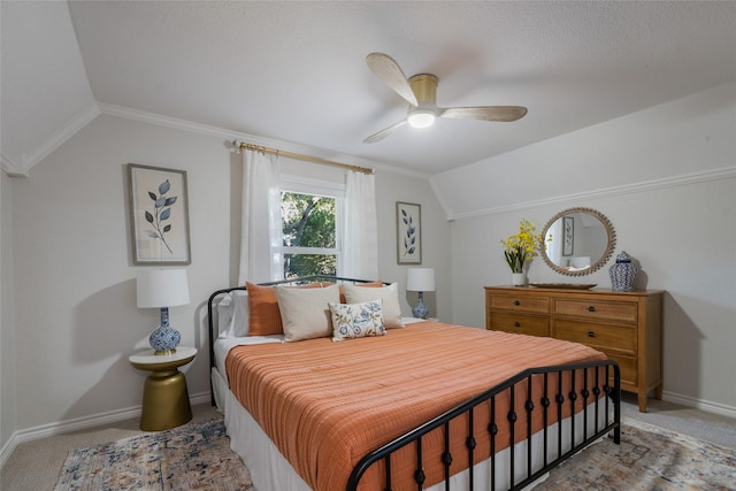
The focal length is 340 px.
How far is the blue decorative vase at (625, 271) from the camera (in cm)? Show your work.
Edge pixels: (623, 250), (623, 291)
Actual size ~ 37.0 cm
Size in pixels = 291 - 250 = 41 px
Distance from the camera = focal length * actual size / size in pixels = 340 * 37.0 / 41 = 306.8 cm
